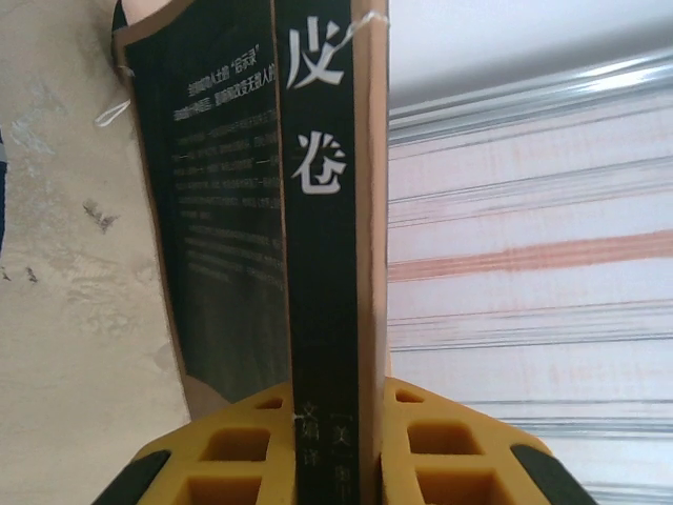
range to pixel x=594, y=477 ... 49.2 cm
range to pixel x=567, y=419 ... 51.4 cm
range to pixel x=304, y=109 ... 5.4 cm
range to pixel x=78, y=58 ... 33.4 cm
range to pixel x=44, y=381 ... 27.7 cm
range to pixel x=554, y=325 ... 54.4 cm
